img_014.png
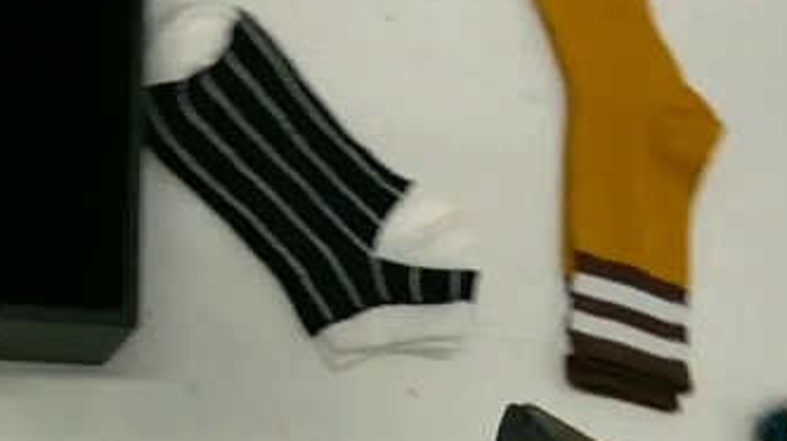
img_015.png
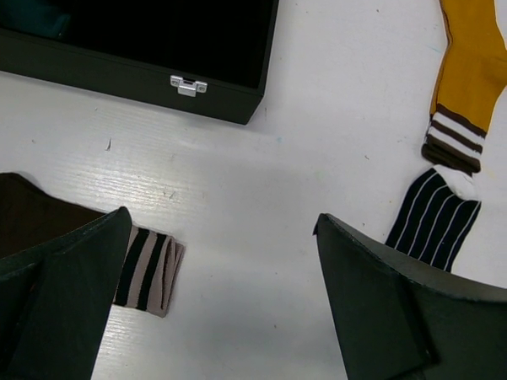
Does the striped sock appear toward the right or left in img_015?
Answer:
right
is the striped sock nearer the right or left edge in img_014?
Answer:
left
